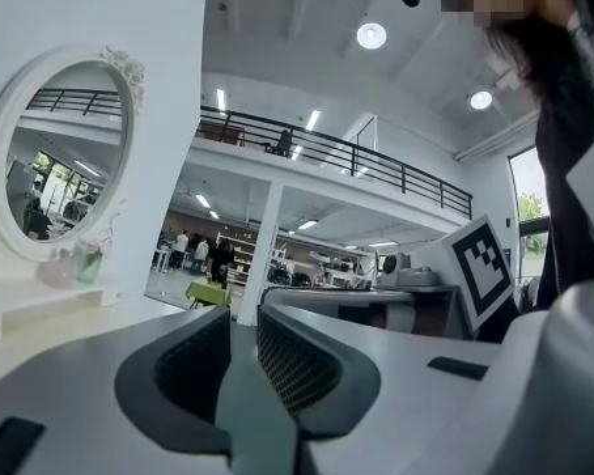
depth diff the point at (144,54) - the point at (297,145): -10.8 feet.
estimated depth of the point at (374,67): 11.4 feet.
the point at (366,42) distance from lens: 8.1 feet.
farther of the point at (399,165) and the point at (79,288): The point at (399,165).
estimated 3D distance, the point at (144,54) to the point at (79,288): 2.7 feet.
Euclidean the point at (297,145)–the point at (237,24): 9.9 feet.
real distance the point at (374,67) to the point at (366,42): 4.0 feet.
